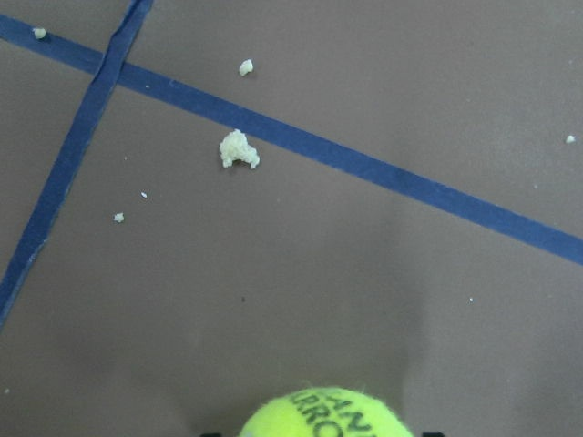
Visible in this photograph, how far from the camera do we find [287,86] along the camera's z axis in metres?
0.175

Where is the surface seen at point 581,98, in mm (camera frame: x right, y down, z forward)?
(121, -51, 176)

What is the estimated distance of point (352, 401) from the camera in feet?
0.451

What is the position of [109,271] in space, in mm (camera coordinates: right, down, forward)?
(-72, 20, 168)

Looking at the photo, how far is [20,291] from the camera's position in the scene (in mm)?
167

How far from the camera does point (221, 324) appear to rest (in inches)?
6.60

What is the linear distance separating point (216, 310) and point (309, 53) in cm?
11.2

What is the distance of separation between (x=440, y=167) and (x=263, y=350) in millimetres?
103

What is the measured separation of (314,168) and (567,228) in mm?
106

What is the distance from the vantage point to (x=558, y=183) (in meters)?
0.174

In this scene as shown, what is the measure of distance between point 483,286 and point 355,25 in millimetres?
120

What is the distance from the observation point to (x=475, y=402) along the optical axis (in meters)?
0.167

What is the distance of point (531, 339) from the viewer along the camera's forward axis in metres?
0.169

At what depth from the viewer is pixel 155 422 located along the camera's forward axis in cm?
16.4

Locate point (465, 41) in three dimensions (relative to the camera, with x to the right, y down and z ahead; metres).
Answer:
(0.073, -0.075, 0.177)

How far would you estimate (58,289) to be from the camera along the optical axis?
167mm

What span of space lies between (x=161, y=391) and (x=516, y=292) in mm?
147
